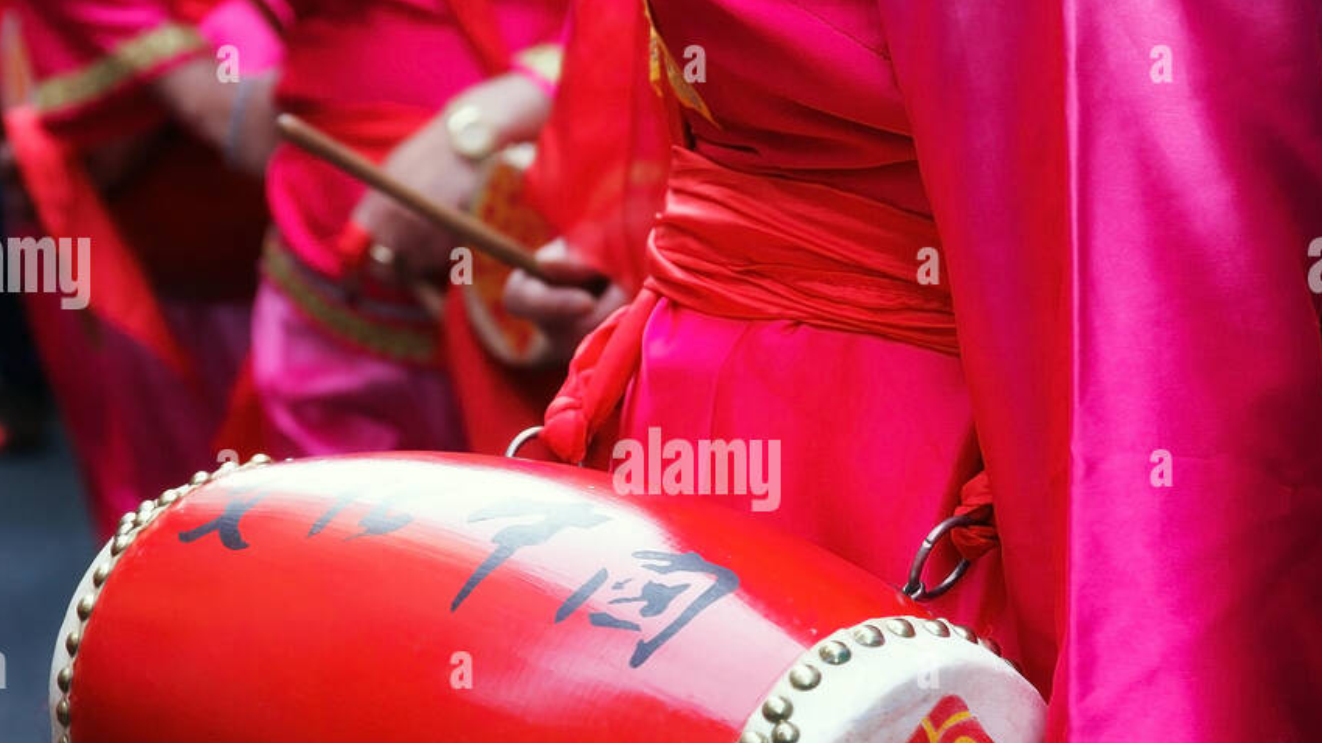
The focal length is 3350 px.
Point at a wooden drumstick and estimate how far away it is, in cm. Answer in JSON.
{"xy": [422, 201], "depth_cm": 179.5}
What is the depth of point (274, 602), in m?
1.093
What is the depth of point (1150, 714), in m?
1.013
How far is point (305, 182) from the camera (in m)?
2.315
